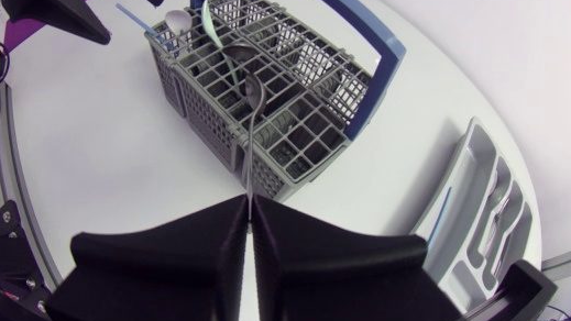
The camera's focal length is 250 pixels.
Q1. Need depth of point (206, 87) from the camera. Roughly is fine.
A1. 19 centimeters

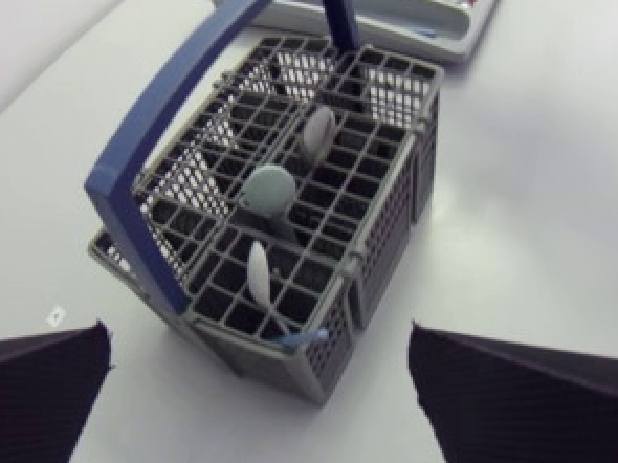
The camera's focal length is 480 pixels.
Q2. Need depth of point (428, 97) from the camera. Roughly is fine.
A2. 29 centimeters

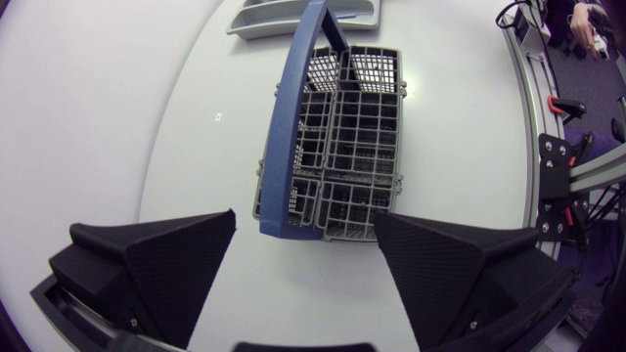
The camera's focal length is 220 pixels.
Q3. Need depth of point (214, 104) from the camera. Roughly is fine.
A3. 48 centimeters

